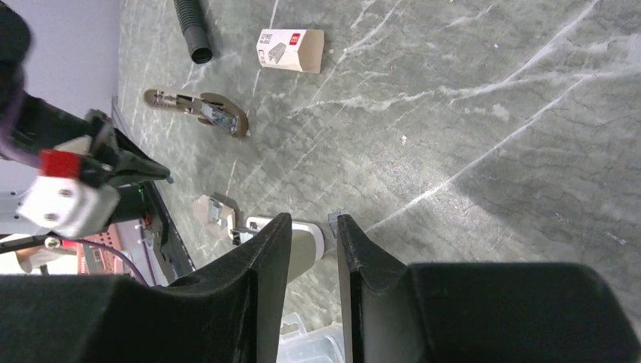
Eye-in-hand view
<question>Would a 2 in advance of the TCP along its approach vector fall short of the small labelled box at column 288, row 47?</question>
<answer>yes</answer>
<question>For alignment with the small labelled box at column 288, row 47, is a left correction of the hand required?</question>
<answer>yes</answer>
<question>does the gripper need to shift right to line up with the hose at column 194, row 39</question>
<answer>no</answer>
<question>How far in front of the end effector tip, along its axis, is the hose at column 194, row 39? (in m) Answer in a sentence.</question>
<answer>Counting only the direction the gripper points, the hose at column 194, row 39 is ahead of the jaw tips by 0.245 m.</answer>
